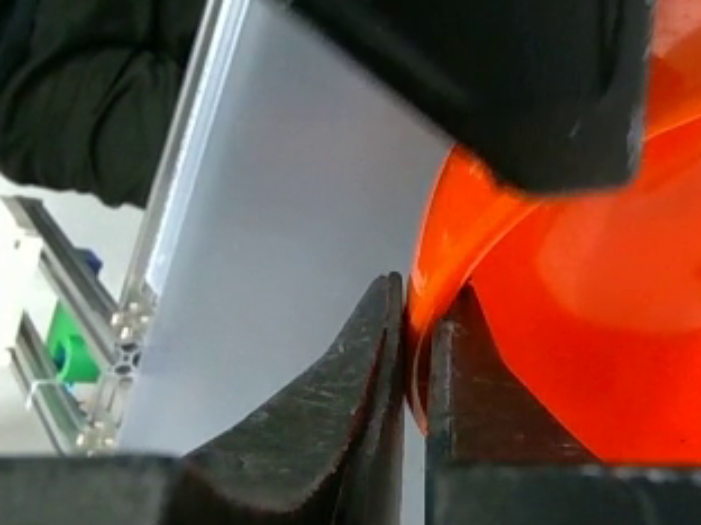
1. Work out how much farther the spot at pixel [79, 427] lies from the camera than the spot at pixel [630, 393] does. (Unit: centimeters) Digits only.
67.1
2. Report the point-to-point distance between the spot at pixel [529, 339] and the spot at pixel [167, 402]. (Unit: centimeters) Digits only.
60.1
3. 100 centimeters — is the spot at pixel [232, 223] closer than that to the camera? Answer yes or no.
yes
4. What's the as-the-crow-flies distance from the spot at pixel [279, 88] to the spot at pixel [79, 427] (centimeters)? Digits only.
39.0
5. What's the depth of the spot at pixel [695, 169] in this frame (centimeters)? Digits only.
16.3
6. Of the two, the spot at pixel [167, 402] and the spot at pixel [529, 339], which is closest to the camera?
spot at pixel [529, 339]
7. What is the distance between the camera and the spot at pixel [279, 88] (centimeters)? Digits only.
65.6
